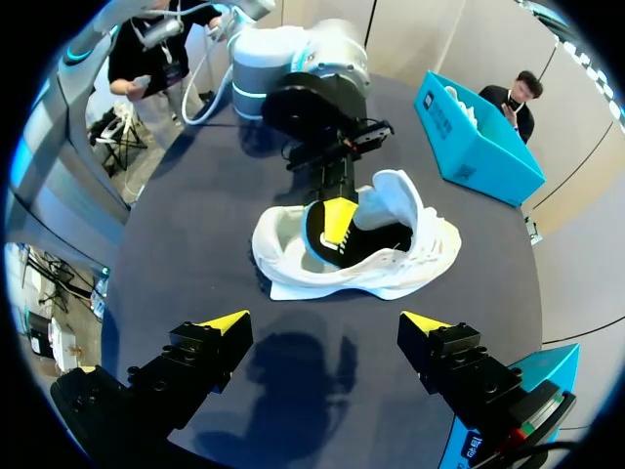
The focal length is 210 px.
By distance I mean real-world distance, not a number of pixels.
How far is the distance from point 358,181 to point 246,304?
269mm

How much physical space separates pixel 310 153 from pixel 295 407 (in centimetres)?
30.8

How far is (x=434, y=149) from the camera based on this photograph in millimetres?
420

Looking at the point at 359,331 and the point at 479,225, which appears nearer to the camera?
the point at 359,331

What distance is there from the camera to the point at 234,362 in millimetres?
79

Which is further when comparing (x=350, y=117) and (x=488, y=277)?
(x=488, y=277)

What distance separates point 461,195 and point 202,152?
565 mm

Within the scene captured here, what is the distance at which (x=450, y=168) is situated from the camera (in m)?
0.361

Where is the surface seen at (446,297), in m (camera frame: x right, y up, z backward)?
(0.191, -0.091, -0.278)

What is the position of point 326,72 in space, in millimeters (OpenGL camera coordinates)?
(0, 197, -182)

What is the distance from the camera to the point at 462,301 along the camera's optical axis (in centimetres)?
27.8

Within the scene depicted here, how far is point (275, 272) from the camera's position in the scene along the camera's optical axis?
18.9 cm

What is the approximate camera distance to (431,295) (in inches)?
10.92

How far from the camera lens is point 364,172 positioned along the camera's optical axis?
0.361 m

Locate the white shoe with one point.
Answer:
[409, 264]

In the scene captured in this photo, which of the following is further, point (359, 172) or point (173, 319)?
point (359, 172)

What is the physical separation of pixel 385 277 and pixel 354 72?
0.804ft

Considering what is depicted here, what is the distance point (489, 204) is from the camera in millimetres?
381
